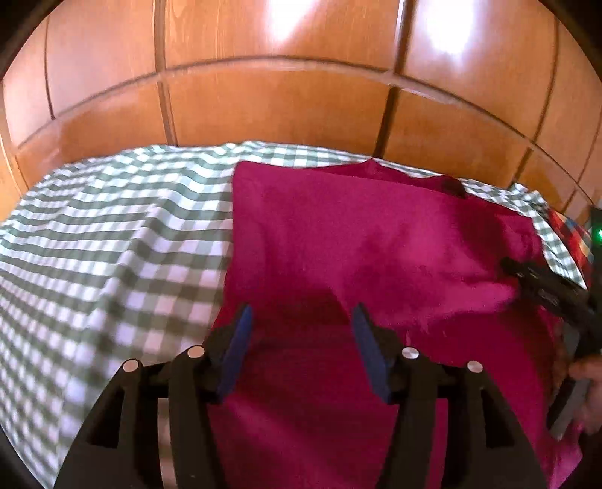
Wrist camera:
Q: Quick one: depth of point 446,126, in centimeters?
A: 32.9
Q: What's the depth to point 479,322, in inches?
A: 5.5
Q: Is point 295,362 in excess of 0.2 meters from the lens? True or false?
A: False
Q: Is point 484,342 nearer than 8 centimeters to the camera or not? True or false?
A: False
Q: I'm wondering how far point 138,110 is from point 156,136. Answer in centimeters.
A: 7.5
